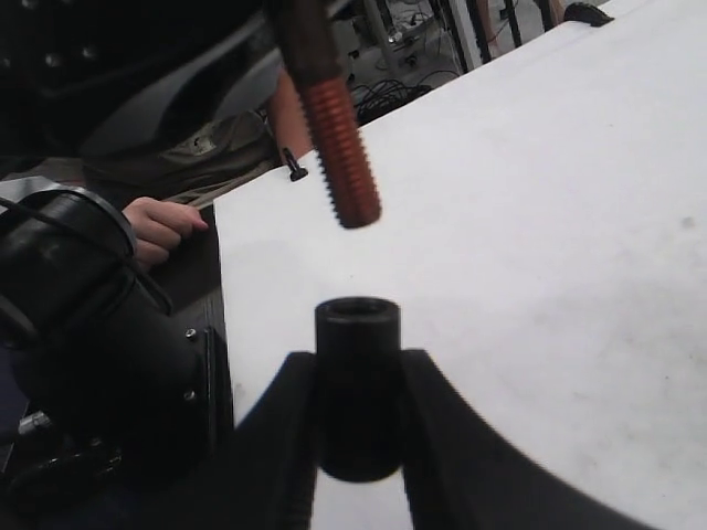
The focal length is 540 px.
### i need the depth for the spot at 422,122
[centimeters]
63.2 cm

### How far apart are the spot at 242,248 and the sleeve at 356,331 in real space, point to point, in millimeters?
469 mm

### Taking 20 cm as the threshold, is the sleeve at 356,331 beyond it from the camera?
no

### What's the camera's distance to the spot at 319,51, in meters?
0.101 m

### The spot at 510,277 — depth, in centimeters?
37.4 cm

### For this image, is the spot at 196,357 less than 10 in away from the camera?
no

